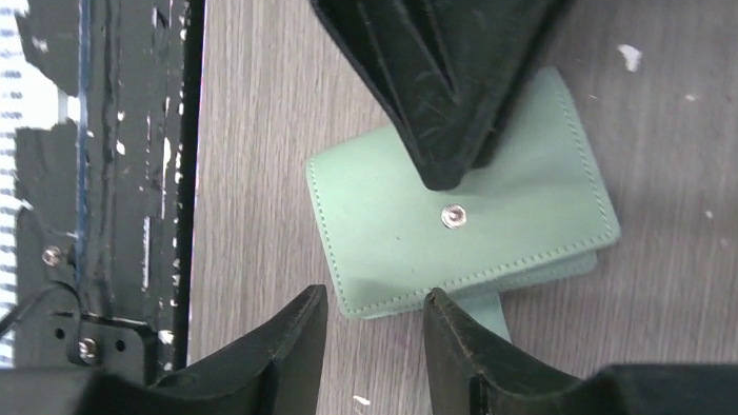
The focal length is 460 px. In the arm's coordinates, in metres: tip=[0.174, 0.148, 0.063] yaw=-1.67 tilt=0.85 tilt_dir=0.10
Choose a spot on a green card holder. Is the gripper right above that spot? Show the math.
Green card holder: at (490, 237)
Going straight down, the gripper lands at: (385, 288)
Gap right in the image ≈ 0.038 m
Gap up in the image ≈ 0.019 m
Image right, in the arm's axes = (cos(yaw), sin(yaw)) = (cos(-1.67), sin(-1.67)) = (-0.099, -0.995)
Image up, in the arm's axes = (-sin(yaw), cos(yaw)) = (0.995, -0.099)
Move = gap right × image right + gap up × image up = 0.038 × (-0.099, -0.995) + 0.019 × (0.995, -0.099) = (0.015, -0.040) m
Target = tip + move = (0.174, 0.148) + (0.015, -0.040) = (0.189, 0.108) m
Distance to move = √(0.015² + (-0.040)²) = 0.043 m
Lined up (within 0.02 m)? 0.043 ≥ 0.02, so no
